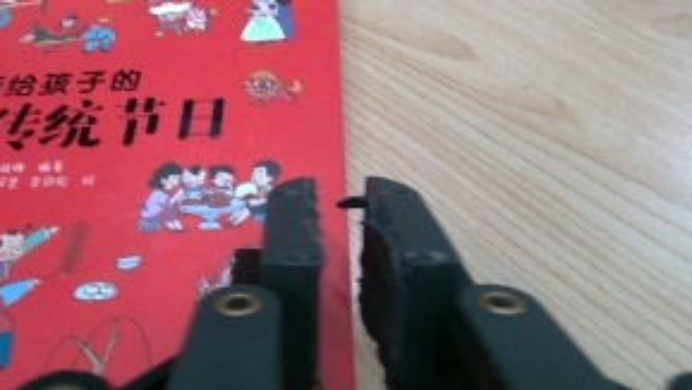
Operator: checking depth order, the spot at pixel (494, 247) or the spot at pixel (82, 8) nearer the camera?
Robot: the spot at pixel (494, 247)
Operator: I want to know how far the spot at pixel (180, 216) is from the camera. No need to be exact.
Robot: 128 millimetres
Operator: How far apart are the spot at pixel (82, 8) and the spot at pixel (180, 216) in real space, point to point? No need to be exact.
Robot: 98 millimetres
